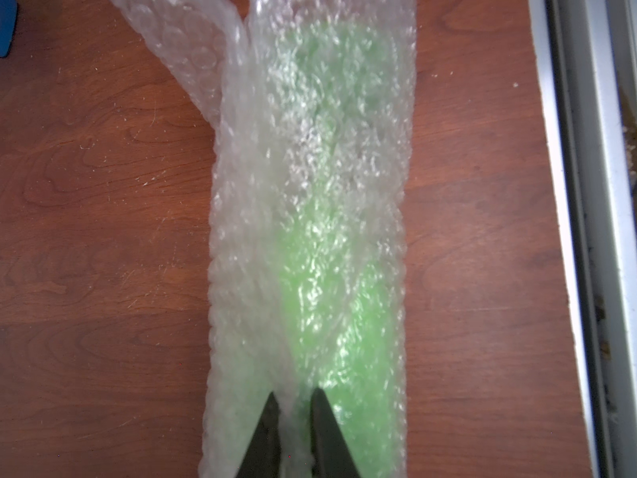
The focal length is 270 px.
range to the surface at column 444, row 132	16.6 cm
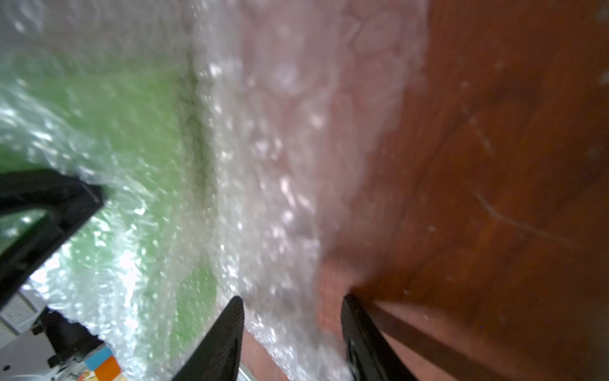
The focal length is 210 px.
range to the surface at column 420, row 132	5.0 cm
